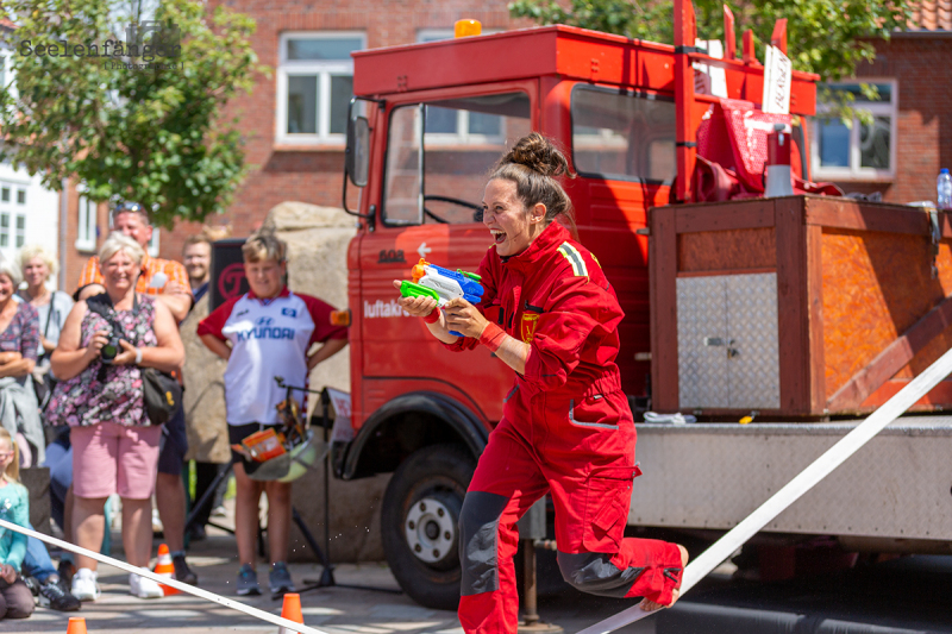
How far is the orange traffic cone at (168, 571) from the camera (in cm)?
1327.1
